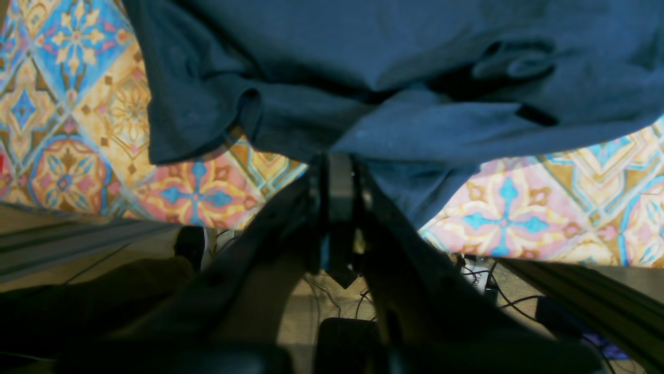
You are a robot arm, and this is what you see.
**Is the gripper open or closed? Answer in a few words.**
It looks closed

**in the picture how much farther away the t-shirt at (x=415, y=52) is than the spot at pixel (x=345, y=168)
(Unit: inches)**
3.3 inches

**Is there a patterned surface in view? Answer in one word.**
Yes

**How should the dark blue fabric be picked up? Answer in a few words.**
Pinch a raised fold

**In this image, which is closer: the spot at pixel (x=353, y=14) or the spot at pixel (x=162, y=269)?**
The spot at pixel (x=353, y=14)

